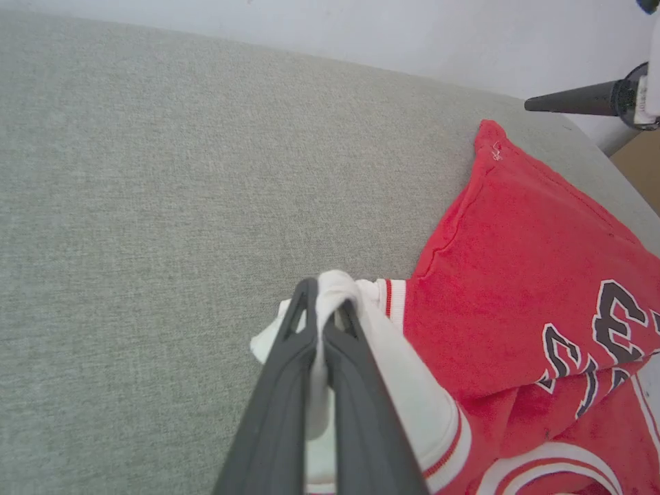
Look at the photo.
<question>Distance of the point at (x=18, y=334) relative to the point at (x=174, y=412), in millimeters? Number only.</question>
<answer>70</answer>
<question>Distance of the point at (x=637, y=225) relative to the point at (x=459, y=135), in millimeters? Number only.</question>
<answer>250</answer>
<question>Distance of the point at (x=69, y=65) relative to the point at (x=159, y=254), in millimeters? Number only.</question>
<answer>176</answer>
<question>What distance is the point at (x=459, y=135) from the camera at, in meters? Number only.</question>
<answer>0.342</answer>
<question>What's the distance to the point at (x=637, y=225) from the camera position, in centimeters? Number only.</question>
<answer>38.6</answer>
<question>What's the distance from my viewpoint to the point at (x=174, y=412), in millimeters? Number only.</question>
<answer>142</answer>
